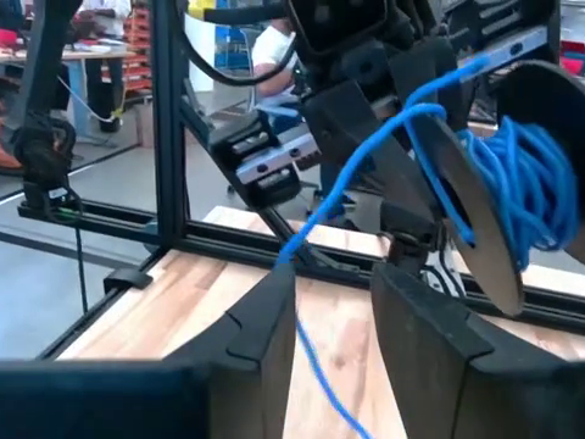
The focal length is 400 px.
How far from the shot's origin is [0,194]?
225.7 cm

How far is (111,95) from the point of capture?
3194mm

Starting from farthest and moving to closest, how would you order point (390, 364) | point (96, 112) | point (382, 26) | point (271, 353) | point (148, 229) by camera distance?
point (96, 112) > point (148, 229) > point (382, 26) > point (390, 364) > point (271, 353)

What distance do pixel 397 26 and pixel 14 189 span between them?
273.7cm

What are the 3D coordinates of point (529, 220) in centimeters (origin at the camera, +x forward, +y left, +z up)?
(9.9, -6.1, 0.0)

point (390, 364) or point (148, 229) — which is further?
point (148, 229)

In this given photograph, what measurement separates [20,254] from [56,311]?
0.511 metres

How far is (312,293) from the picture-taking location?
0.546 meters

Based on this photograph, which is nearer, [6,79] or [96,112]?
[6,79]

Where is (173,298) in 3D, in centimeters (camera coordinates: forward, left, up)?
(50.8, 15.2, -10.1)

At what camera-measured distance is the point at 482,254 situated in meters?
0.111

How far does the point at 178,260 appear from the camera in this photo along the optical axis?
0.587m

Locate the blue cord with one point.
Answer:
(305,335)

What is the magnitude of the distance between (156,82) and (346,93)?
0.428 m

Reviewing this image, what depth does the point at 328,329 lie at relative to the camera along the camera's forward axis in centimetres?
48.0

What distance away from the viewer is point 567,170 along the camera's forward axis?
9.9 centimetres

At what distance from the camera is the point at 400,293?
8.4 centimetres

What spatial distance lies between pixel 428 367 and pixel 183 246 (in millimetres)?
574
